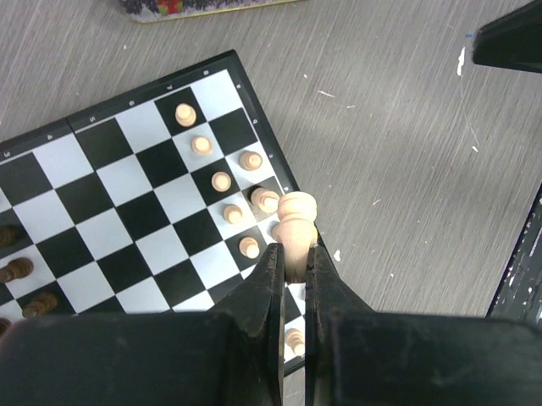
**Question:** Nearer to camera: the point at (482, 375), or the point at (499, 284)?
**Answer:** The point at (482, 375)

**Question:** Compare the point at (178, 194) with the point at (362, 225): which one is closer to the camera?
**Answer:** The point at (178, 194)

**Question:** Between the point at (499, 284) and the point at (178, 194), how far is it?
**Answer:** ~14 inches

